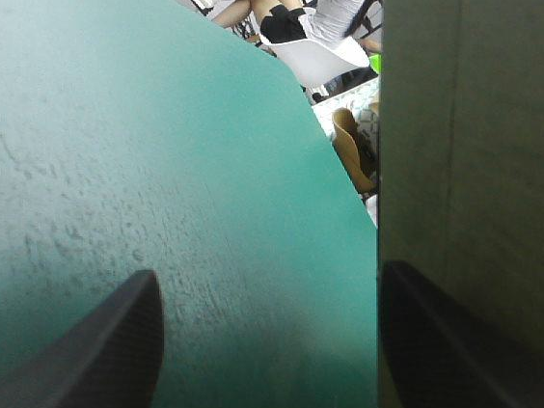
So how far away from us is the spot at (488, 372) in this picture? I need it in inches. Estimated at 2.8 in.
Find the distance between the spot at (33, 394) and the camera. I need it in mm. It's about 69 mm away.
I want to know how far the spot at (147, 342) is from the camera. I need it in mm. Roughly 107 mm.
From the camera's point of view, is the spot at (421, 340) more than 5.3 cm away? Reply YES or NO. YES
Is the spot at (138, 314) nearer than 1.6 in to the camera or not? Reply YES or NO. NO
